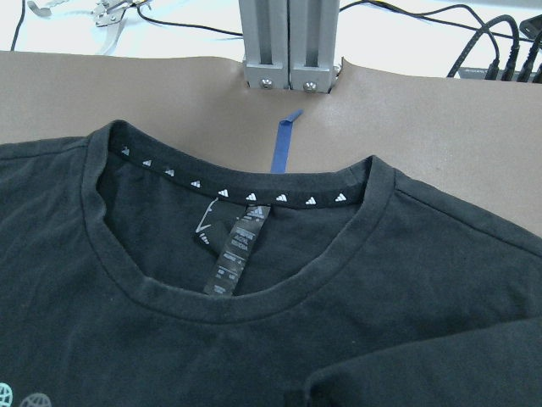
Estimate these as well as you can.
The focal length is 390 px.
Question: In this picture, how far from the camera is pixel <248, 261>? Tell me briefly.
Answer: The distance between the lens and pixel <248, 261> is 23.6 cm.

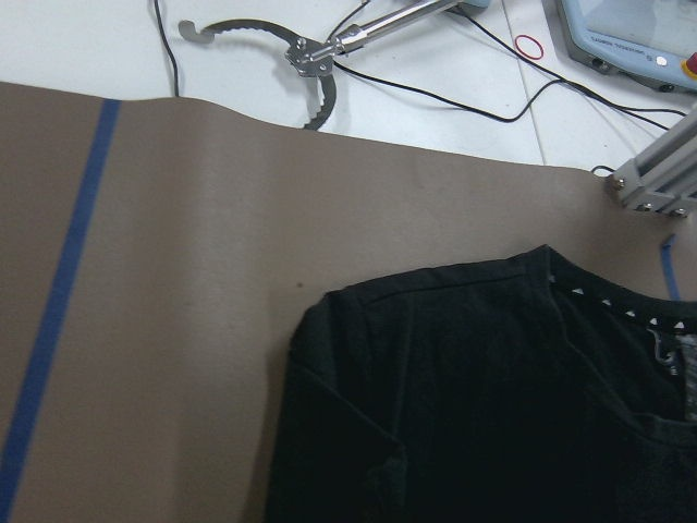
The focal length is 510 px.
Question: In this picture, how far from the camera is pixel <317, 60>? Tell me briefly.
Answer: The distance between the lens and pixel <317, 60> is 49.5 cm.

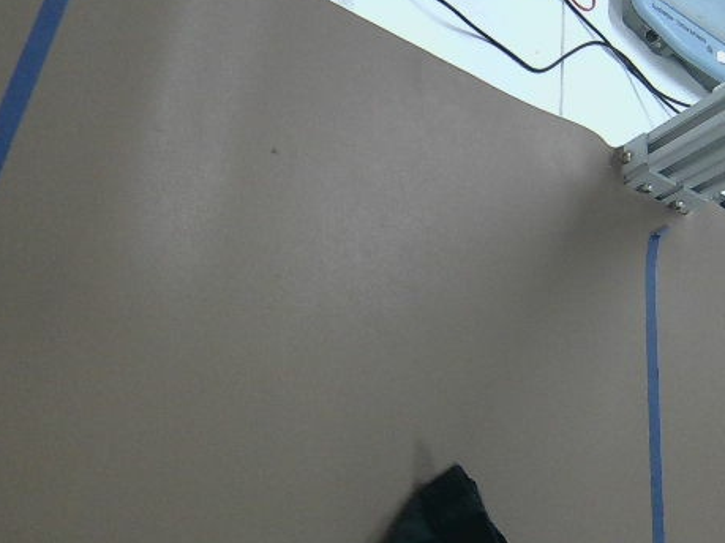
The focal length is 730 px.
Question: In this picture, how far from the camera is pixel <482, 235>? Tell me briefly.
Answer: The distance between the lens and pixel <482, 235> is 44.2 cm.

